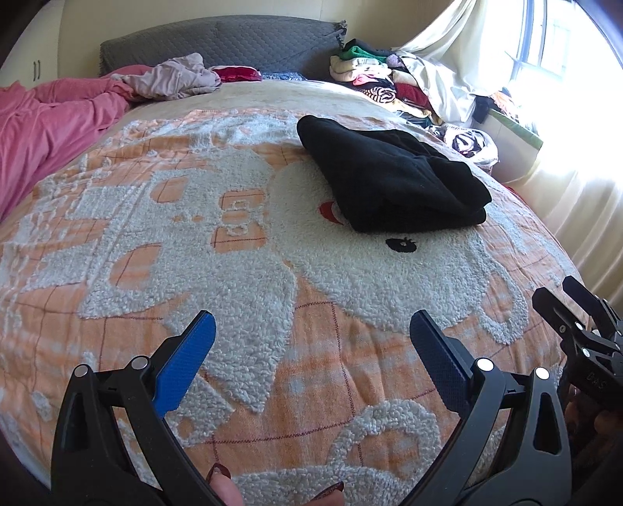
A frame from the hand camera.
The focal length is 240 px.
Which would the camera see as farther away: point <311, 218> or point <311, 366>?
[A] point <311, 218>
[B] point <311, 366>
[A]
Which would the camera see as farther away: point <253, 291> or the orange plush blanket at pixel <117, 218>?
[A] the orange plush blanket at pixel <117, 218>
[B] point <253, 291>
[A]
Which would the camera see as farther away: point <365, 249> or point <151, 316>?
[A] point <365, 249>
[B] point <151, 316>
[A]
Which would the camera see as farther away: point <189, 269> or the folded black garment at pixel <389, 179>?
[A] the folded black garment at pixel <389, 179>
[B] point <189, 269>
[A]
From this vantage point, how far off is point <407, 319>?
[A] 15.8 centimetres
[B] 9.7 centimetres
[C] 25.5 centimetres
[A]
